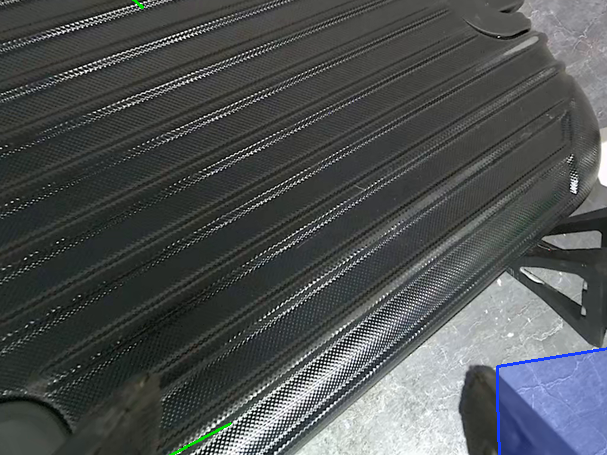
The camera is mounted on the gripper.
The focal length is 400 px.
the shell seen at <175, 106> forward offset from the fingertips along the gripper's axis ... 101 mm.
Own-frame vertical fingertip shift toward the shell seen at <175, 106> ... Up.
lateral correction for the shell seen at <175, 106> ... Left.
